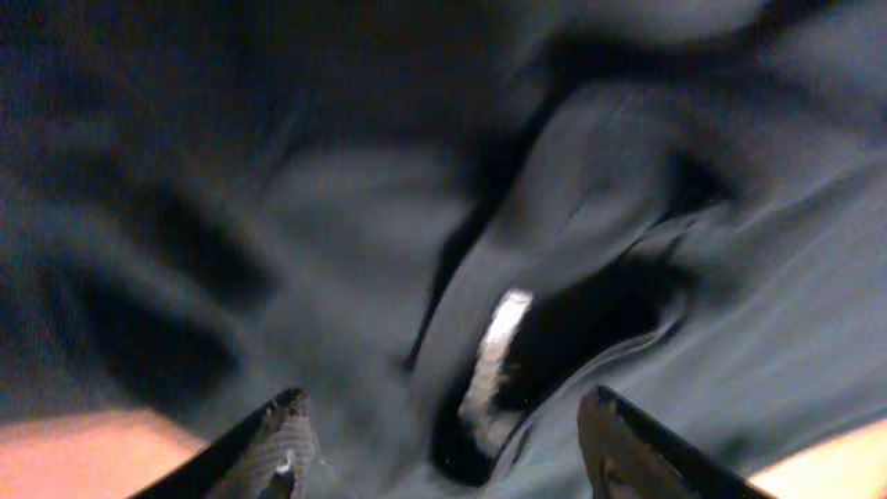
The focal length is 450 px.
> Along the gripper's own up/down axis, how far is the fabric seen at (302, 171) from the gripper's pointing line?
Moving 4.2 centimetres up aligns it.
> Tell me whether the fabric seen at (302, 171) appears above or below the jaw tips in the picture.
The fabric seen at (302, 171) appears above the jaw tips in the picture.
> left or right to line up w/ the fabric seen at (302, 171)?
For the fabric seen at (302, 171), it's left.
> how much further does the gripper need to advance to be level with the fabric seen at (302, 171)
I'd say 3.5 centimetres.
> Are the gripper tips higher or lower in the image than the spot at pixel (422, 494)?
In the image, the gripper tips appear higher than the spot at pixel (422, 494).
